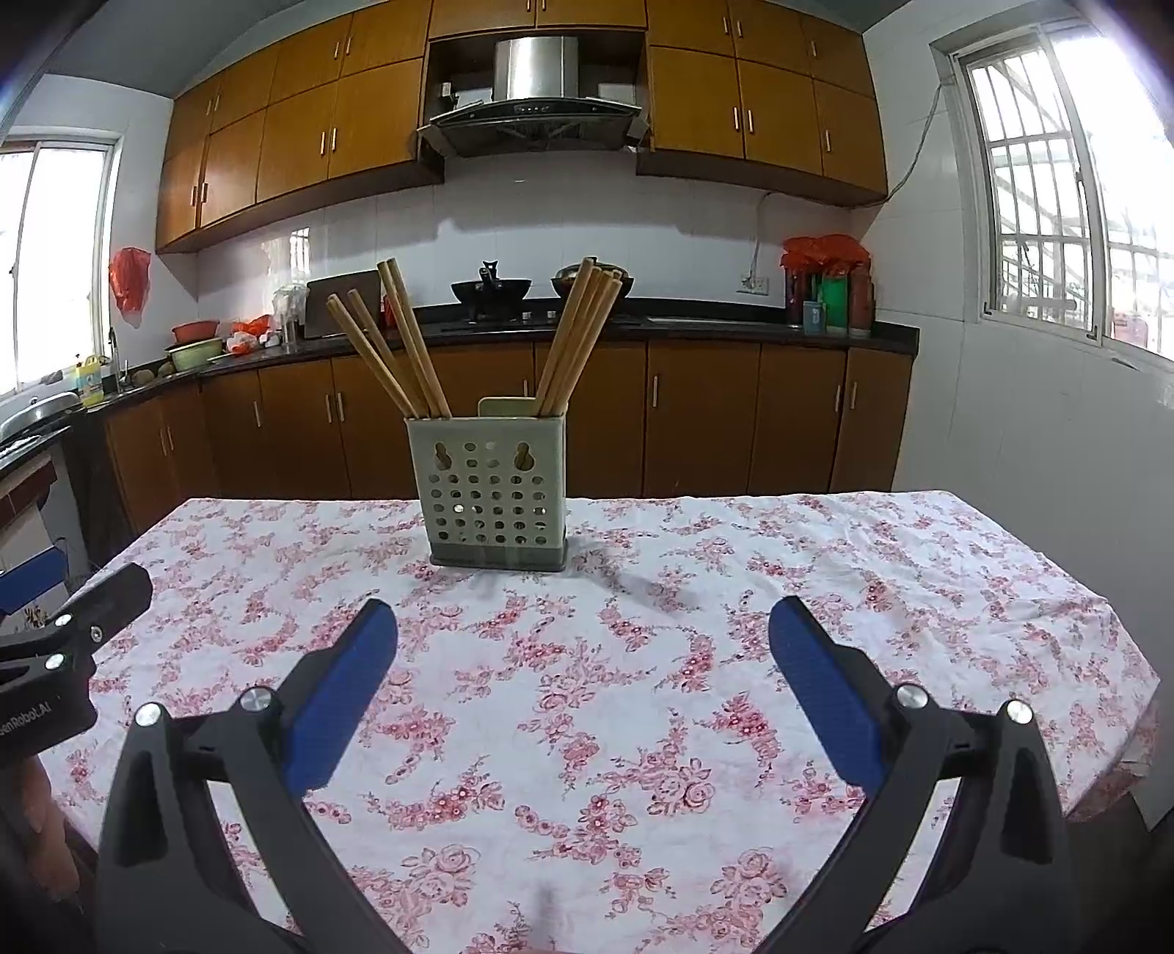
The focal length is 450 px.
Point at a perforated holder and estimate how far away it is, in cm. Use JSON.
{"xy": [491, 475], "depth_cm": 36.5}
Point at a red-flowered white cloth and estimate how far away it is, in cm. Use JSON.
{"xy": [585, 756], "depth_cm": 22.0}
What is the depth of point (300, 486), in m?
1.598
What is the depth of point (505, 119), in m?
1.260
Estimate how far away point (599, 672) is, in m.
0.284
